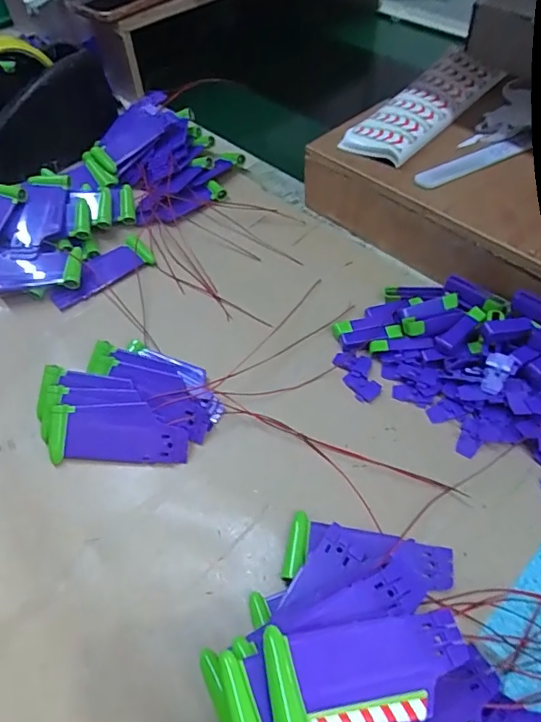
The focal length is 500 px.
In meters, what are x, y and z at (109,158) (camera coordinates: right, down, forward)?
(-0.157, -0.197, 0.483)

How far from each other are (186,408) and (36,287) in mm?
183

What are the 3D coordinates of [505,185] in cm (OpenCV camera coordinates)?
(17.8, -13.2, 37.4)

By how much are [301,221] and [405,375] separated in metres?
0.186

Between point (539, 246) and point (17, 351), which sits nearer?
point (539, 246)

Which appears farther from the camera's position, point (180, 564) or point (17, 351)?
point (17, 351)

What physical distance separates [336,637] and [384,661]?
2.2 centimetres

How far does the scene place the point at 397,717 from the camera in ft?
0.645

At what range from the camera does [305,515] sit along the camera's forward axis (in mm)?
284

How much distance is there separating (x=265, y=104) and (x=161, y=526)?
1.990 ft

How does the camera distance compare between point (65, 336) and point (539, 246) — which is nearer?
point (539, 246)

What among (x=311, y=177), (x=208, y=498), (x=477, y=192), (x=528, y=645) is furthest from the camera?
(x=311, y=177)

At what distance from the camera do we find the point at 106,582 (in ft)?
0.917

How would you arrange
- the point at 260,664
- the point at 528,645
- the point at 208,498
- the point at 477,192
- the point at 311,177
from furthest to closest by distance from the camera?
the point at 311,177 → the point at 477,192 → the point at 208,498 → the point at 528,645 → the point at 260,664

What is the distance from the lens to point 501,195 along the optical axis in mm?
369

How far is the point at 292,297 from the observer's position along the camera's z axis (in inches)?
15.28

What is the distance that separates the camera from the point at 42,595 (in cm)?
27.6

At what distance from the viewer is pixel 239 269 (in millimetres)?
415

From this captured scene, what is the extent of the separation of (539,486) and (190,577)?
21.1 cm

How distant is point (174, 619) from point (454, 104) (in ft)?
1.473

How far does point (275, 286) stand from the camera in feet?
1.303

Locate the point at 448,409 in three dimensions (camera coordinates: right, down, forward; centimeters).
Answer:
(11.7, 3.2, 32.6)

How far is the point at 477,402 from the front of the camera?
31.9cm
